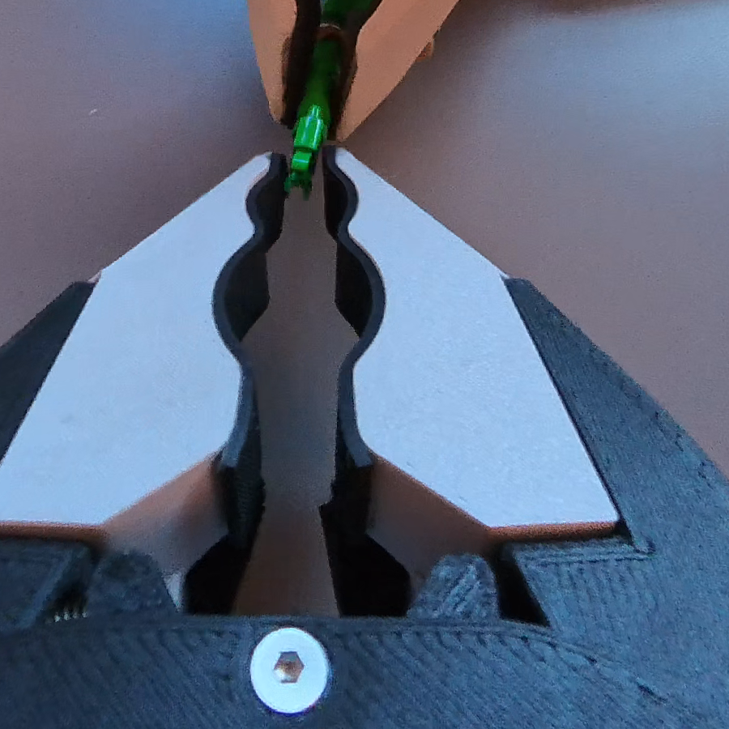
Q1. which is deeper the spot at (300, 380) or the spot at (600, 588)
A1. The spot at (300, 380)

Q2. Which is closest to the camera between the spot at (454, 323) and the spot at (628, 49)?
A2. The spot at (454, 323)

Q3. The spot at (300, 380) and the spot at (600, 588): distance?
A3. 3.8 in

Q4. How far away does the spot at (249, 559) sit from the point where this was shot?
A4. 5.9 in

